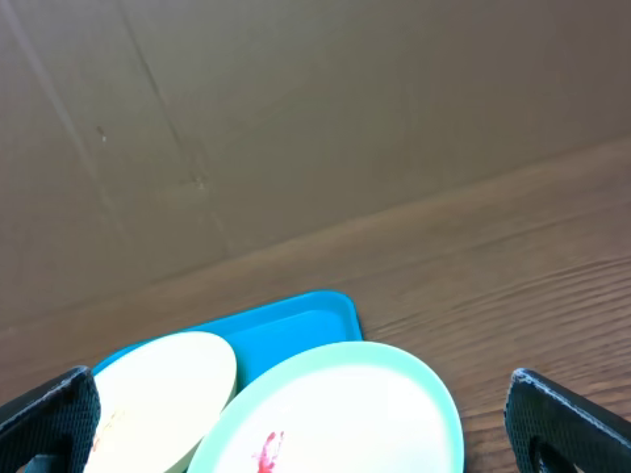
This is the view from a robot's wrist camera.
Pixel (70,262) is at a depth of 66 cm.
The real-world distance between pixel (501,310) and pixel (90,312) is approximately 58 cm.
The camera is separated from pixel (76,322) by 63 cm.
